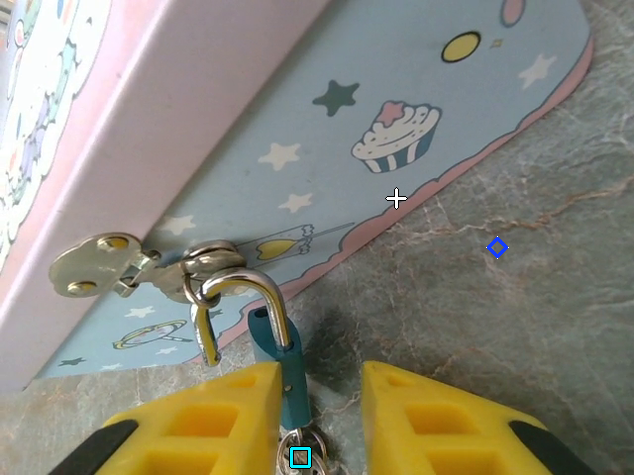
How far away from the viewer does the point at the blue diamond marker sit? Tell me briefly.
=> Maybe 84 millimeters.
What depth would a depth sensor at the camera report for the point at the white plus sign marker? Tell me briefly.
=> Roughly 91 millimeters from the viewpoint.
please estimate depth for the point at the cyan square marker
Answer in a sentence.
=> Its depth is about 115 millimeters.
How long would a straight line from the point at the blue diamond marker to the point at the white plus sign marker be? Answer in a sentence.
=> It comes to 25 millimeters.
